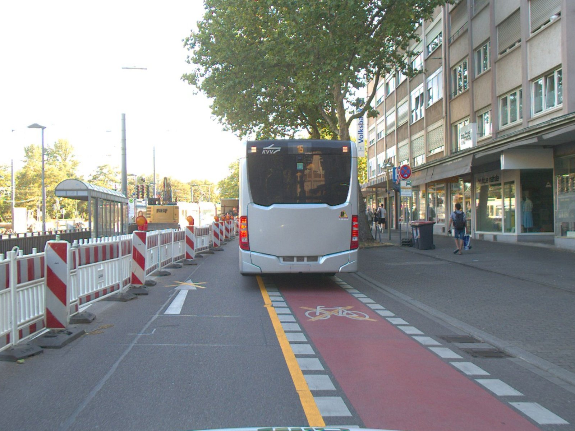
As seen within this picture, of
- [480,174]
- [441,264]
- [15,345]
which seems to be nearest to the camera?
[15,345]

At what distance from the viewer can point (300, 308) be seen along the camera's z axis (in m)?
9.81

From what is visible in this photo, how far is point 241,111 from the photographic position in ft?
115

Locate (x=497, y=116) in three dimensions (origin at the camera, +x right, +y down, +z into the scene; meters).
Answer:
(8.73, -3.92, 24.34)

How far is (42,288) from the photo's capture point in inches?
278

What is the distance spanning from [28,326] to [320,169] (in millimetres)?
6617

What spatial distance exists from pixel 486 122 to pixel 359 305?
19.3 m

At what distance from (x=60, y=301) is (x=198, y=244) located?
14.8 m

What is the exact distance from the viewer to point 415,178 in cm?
2944

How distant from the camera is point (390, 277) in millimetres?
14649

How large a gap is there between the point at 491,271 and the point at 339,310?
23.0 ft

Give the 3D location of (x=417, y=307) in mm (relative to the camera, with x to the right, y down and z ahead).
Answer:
(2260, 1532, 10168)

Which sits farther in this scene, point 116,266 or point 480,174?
point 480,174

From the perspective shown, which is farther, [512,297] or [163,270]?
[163,270]

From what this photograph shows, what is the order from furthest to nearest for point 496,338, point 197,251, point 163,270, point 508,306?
point 197,251
point 163,270
point 508,306
point 496,338

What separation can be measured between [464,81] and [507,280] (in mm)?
18527

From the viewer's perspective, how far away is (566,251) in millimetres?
18456

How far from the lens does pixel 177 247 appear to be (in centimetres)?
1808

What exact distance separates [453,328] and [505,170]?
17.4 meters

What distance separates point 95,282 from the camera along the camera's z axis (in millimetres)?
9162

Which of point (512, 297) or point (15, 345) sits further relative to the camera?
point (512, 297)

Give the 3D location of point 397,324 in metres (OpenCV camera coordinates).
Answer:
(1.61, 1.53, 8.59)

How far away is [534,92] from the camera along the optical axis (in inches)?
843
